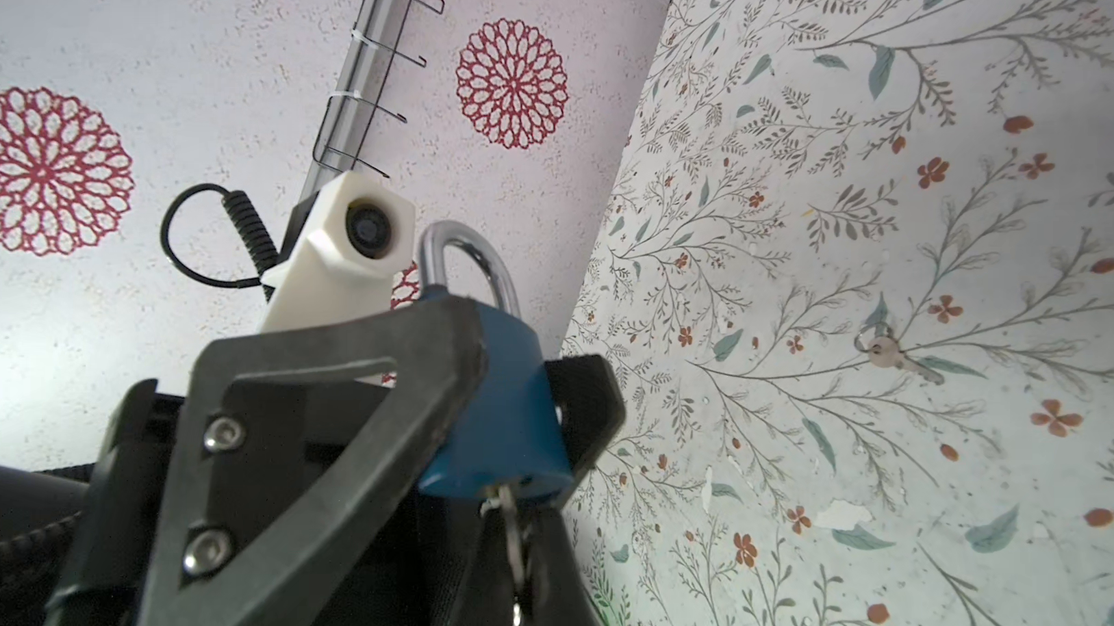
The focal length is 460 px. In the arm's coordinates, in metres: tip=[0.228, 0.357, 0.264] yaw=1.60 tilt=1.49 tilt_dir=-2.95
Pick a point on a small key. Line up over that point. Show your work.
Small key: at (513, 524)
Spot straight below the gripper: (518, 535)
Error right in the picture ≈ 0.010 m
Error up in the picture ≈ -0.004 m
Picture right, in the arm's axes = (cos(yaw), sin(yaw)) = (cos(1.60), sin(1.60)) = (-0.029, 1.000)
Picture up, in the arm's axes = (-sin(yaw), cos(yaw)) = (-1.000, -0.029)
Move = error right · picture right + error up · picture up = 0.010 · (-0.029, 1.000) + (-0.004) · (-1.000, -0.029) = (0.004, 0.010) m
New position = tip + move = (0.228, 0.357) + (0.004, 0.010) = (0.232, 0.367) m
Distance to move = √(0.004² + 0.010²) = 0.011 m
Lined up before the move (within 0.02 m)? 0.011 < 0.02, so yes
